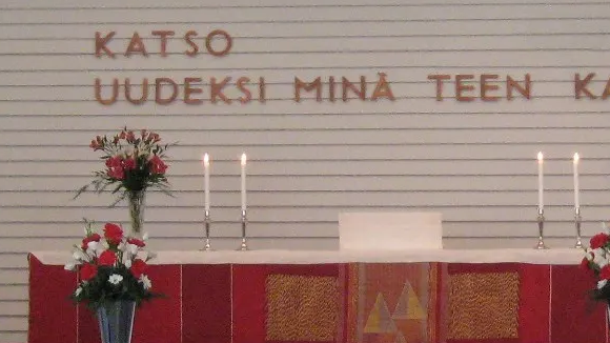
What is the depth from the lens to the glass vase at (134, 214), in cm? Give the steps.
Edges: (135, 190), (134, 237)
Actual span across the line of sight ≈ 23.0 cm
Span in pixels = √((135 − 134)² + (237 − 190)²) = 47 px
Focal length ≈ 1280 px
Distance = focal length × actual span / span in pixels = 1280 × 23.0 / 47 = 626.4 cm
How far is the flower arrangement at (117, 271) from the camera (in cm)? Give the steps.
Edges: (65, 267), (149, 267)
Actual span across the line of sight ≈ 24.2 cm
Span in pixels = 149 − 65 = 84 px
Distance = focal length × actual span / span in pixels = 1280 × 24.2 / 84 = 368.8 cm
